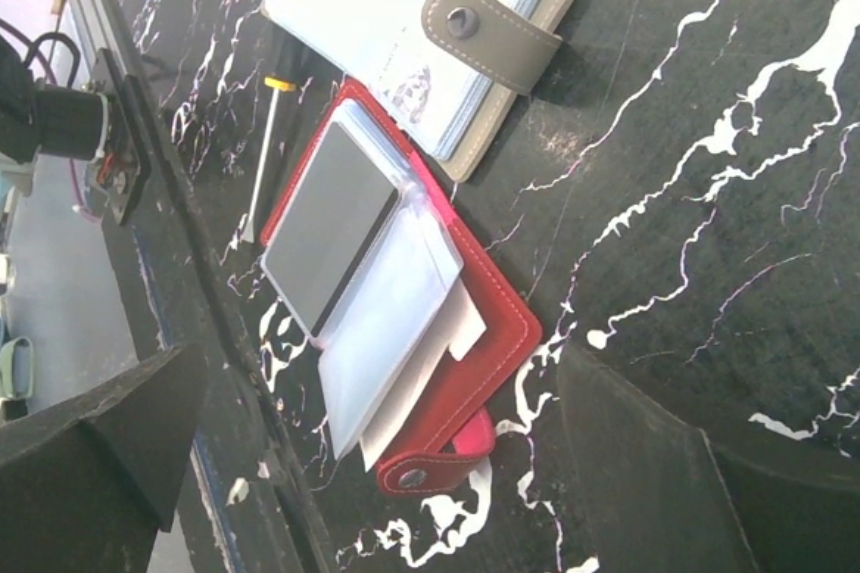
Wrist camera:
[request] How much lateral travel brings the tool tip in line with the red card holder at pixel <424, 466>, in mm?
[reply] 20 right
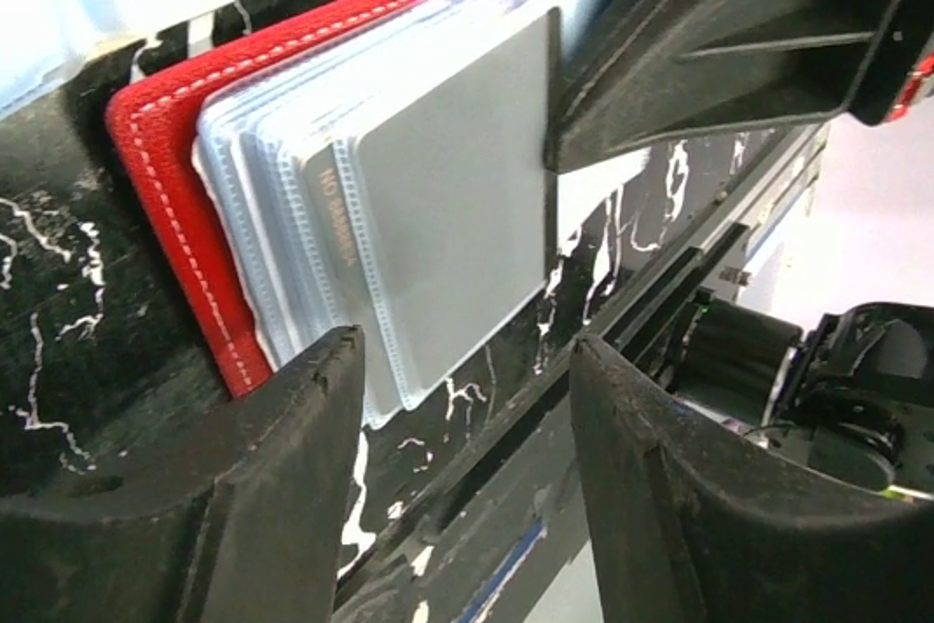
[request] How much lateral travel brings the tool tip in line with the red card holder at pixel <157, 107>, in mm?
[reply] 49 left
